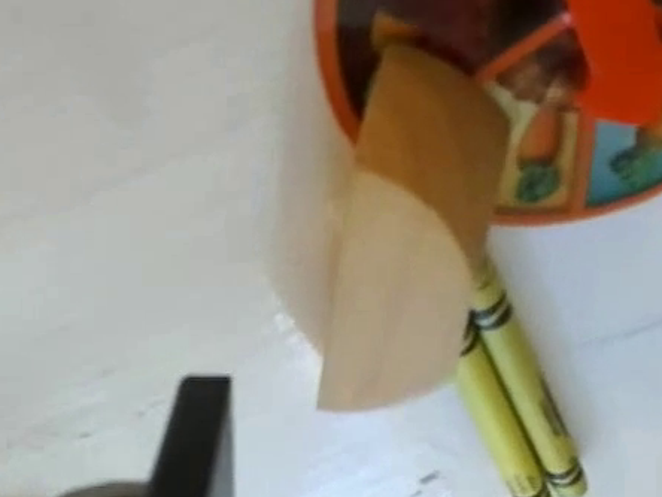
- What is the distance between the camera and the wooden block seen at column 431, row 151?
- 174 millimeters
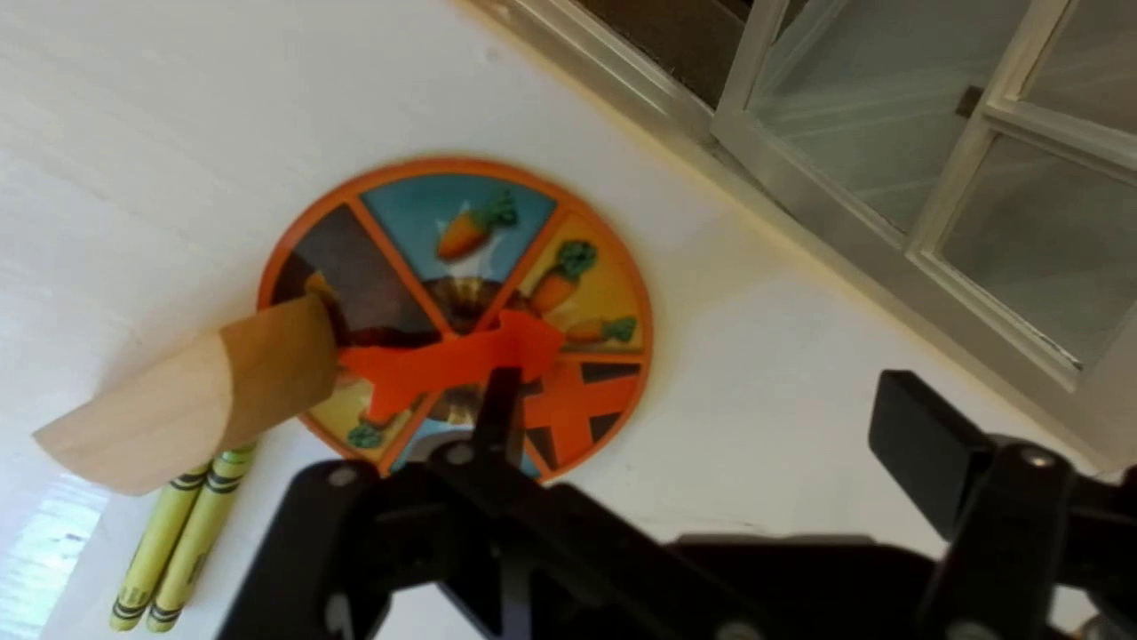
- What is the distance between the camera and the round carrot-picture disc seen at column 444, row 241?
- 151 millimeters
